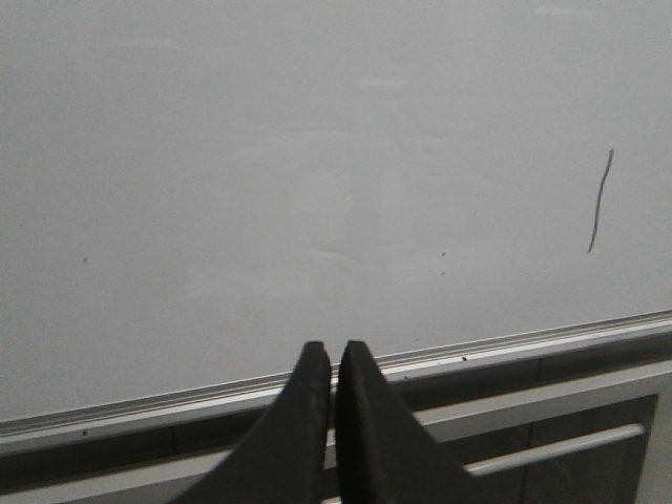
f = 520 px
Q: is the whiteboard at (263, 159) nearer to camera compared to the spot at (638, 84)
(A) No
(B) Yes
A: B
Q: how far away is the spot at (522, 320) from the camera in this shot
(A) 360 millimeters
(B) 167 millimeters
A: A
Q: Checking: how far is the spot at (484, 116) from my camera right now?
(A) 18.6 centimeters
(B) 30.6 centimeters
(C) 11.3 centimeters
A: B
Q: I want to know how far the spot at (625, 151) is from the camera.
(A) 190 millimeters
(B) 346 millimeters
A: B
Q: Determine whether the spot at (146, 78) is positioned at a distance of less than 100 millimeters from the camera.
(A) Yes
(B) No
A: B
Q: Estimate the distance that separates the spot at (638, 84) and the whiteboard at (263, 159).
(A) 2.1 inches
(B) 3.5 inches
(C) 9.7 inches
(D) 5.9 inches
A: C
